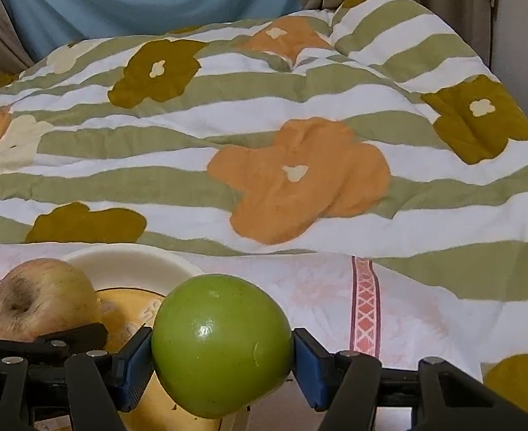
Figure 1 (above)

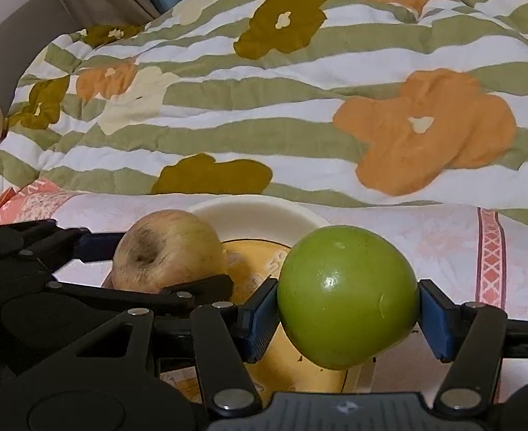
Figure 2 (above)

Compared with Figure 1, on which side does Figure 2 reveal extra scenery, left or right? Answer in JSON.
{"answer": "left"}
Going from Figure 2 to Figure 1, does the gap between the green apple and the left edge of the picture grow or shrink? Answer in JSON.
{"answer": "shrink"}
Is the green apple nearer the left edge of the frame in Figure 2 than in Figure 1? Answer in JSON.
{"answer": "no"}
